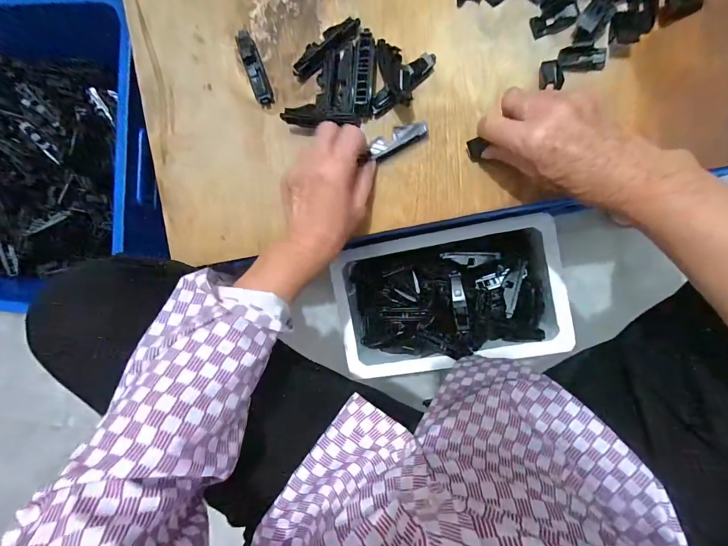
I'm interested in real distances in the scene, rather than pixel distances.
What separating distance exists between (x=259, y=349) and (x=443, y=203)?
0.752ft

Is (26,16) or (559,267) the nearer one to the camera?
(559,267)

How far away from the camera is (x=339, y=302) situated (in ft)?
1.631

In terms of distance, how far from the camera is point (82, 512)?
190 millimetres

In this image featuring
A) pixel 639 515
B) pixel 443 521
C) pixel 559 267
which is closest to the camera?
pixel 443 521

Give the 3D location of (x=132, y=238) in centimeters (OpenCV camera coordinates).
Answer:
(-30.5, -4.5, 45.7)

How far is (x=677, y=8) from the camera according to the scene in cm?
31.2

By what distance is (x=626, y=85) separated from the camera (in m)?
0.330

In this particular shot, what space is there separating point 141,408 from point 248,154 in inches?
10.70

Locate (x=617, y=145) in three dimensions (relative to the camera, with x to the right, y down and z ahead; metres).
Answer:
(0.187, -0.094, 0.255)

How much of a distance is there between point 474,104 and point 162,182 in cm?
35.7

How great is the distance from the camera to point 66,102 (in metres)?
0.576

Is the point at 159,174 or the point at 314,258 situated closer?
the point at 314,258

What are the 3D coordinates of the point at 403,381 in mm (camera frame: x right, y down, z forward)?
(78, 216, 692)

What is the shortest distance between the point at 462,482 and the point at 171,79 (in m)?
0.497

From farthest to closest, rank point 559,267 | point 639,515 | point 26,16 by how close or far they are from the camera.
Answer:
point 26,16
point 559,267
point 639,515

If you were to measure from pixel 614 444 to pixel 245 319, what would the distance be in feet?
1.062

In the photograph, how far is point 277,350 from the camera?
407mm

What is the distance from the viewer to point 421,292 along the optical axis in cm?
50.3

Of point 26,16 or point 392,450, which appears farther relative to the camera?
point 26,16

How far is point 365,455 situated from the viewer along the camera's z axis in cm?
32.3

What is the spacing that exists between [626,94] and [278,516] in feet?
1.668

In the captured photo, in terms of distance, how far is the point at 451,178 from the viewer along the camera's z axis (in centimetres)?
36.0
